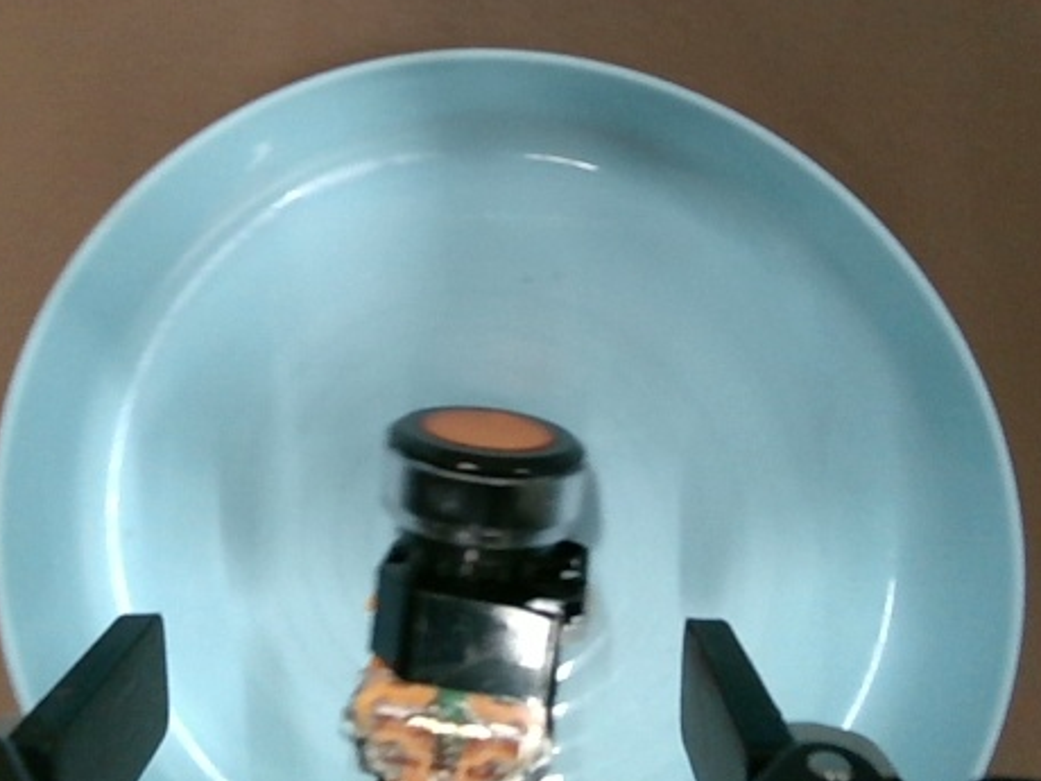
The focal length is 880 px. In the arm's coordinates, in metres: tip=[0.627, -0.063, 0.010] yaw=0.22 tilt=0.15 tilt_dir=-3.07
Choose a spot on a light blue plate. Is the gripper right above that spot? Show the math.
Light blue plate: at (571, 241)
Spot straight below the gripper: (425, 667)
Gap right in the picture ≈ 0.028 m
Gap up in the picture ≈ 0.079 m
Picture right, in the arm's axes = (cos(yaw), sin(yaw)) = (cos(0.22), sin(0.22)) = (0.976, 0.218)
Picture up, in the arm's axes = (-sin(yaw), cos(yaw)) = (-0.218, 0.976)
Move = gap right * picture right + gap up * picture up = 0.028 * (0.976, 0.218) + 0.079 * (-0.218, 0.976) = (0.010, 0.083) m
New position = tip + move = (0.627, -0.063) + (0.010, 0.083) = (0.637, 0.020) m
Distance to move = sqrt(0.010^2 + 0.083^2) = 0.084 m
Lined up (within 0.02 m)? 0.084 >= 0.02, so no
